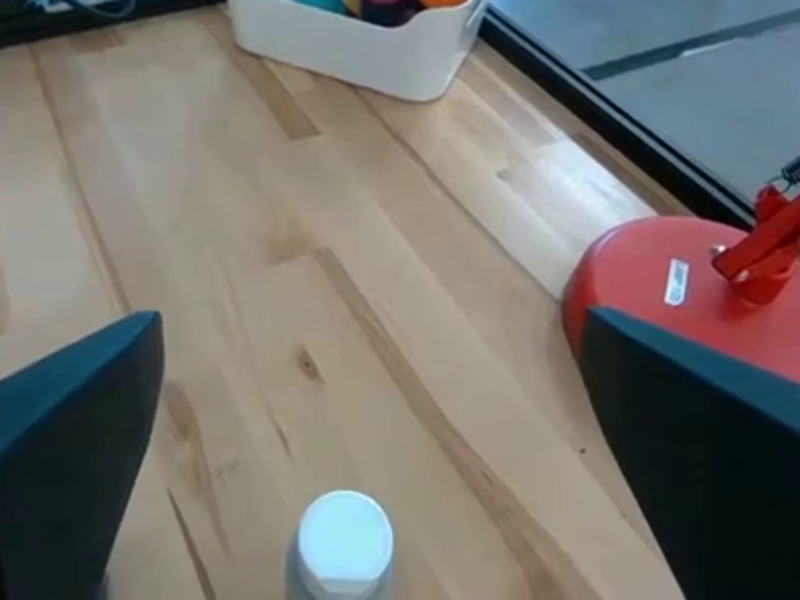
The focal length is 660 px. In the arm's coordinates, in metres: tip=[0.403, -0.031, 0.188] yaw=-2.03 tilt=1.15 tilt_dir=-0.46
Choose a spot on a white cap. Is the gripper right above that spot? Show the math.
White cap: at (344, 530)
Spot straight below the gripper: (369, 555)
Offset right in the picture ≈ -0.007 m
Offset up in the picture ≈ 0.007 m
Picture right, in the arm's axes = (cos(yaw), sin(yaw)) = (cos(-2.03), sin(-2.03)) = (-0.443, -0.896)
Picture up, in the arm's axes = (-sin(yaw), cos(yaw)) = (0.896, -0.443)
Move = offset right × picture right + offset up × picture up = -0.007 × (-0.443, -0.896) + 0.007 × (0.896, -0.443) = (0.009, 0.003) m
New position = tip + move = (0.403, -0.031) + (0.009, 0.003) = (0.412, -0.028) m
Distance to move = √(0.009² + 0.003²) = 0.009 m
Lined up (within 0.02 m)? 0.009 < 0.02, so yes
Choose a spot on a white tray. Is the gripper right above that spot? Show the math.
White tray: at (398, 61)
Spot straight below the gripper: (369, 555)
Offset right in the picture ≈ 0.039 m
Offset up in the picture ≈ 0.353 m
Picture right, in the arm's axes = (cos(yaw), sin(yaw)) = (cos(-2.03), sin(-2.03)) = (-0.443, -0.896)
Picture up, in the arm's axes = (-sin(yaw), cos(yaw)) = (0.896, -0.443)
Move = offset right × picture right + offset up × picture up = 0.039 × (-0.443, -0.896) + 0.353 × (0.896, -0.443) = (0.299, -0.191) m
New position = tip + move = (0.403, -0.031) + (0.299, -0.191) = (0.702, -0.222) m
Distance to move = √(0.299² + (-0.191)²) = 0.355 m
Lined up (within 0.02 m)? 0.355 ≥ 0.02, so no
